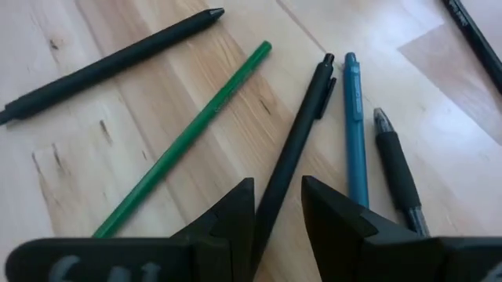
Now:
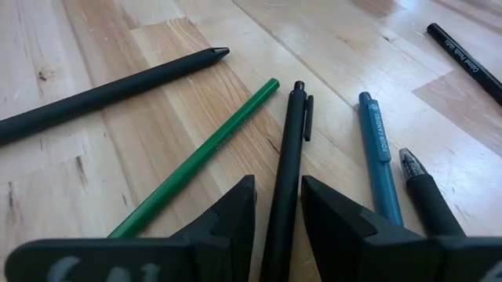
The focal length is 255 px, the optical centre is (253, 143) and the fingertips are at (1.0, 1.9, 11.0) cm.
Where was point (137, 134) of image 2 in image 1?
[147, 99]
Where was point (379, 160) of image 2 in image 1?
[353, 120]
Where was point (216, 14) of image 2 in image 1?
out of view
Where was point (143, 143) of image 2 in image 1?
[154, 107]
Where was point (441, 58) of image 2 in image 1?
[434, 9]
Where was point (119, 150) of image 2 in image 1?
[134, 114]
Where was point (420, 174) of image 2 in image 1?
[387, 131]
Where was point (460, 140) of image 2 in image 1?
[433, 98]
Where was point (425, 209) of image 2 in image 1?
[387, 160]
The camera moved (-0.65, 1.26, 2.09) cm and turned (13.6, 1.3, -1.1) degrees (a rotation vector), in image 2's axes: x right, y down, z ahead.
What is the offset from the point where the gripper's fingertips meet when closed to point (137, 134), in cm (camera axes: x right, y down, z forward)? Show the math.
In image 1: (147, 99)
Lens distortion: small
Without the rotation = (147, 99) rotated by (-13.6, -1.3, 1.1) degrees = (142, 158)
Disparity in y = 158 - 134 = 24 px
Pixels from centre = 158 - 143 = 15 px
Depth = (focal length · move down - pixels from centre · move ahead) / disparity = (255 · 1.26 - 15 · 2.09) / 24 = (321.3 - 31.35) / 24 = 289.95 / 24 = 12.1 cm
Right of the camera = (x - centre x) · depth / focal length = (137 - 253) · 12.1 / 255 = -5.5 cm
Down from the camera = (y - centre y) · depth / focal length = (134 - 143) · 12.1 / 255 = -0.4 cm
Offset = (right, down, depth) - fingertips = (-5.5, -0.4, 12.1) - (1.0, 1.9, 11.0) = (-6.5, -2.3, 1.1) cm
Would the fingertips close on that exact spot? no
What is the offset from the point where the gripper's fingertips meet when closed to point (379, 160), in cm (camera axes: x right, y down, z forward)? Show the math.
In image 1: (353, 120)
Lens distortion: small
Without the rotation = (353, 120) rotated by (-13.6, -1.3, 1.1) degrees = (347, 183)
Disparity in x = 347 - 379 = -32 px
Pixels from centre = 347 - 253 = 94 px
Depth = (focal length · move right - pixels from centre · move ahead) / disparity = (255 · (-0.65) - 94 · 2.09) / (-32) = (-165.75 - 196.46) / (-32) = -362.21 / (-32) = 11.3 cm
Right of the camera = (x - centre x) · depth / focal length = (379 - 253) · 11.3 / 255 = 5.6 cm
Down from the camera = (y - centre y) · depth / focal length = (160 - 143) · 11.3 / 255 = 0.8 cm
Offset = (right, down, depth) - fingertips = (5.6, 0.8, 11.3) - (1.0, 1.9, 11.0) = (4.6, -1.1, 0.3) cm
Would the fingertips close on that exact spot? maybe
